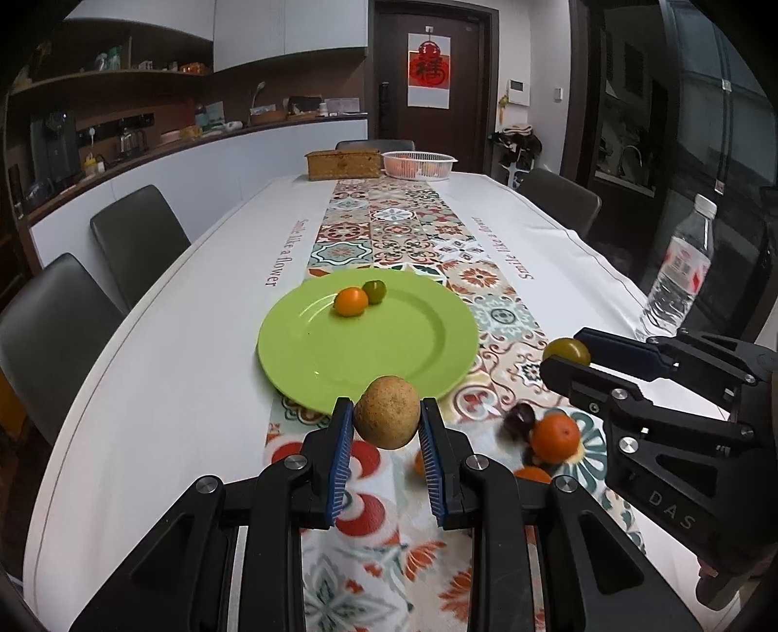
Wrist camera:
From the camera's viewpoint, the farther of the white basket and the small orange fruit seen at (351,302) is the white basket.
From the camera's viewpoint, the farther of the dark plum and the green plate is the green plate.
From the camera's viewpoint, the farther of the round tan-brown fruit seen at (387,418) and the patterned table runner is the patterned table runner.
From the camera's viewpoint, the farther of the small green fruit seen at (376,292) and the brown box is the brown box.
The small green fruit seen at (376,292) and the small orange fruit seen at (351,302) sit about 3.4 cm from each other.
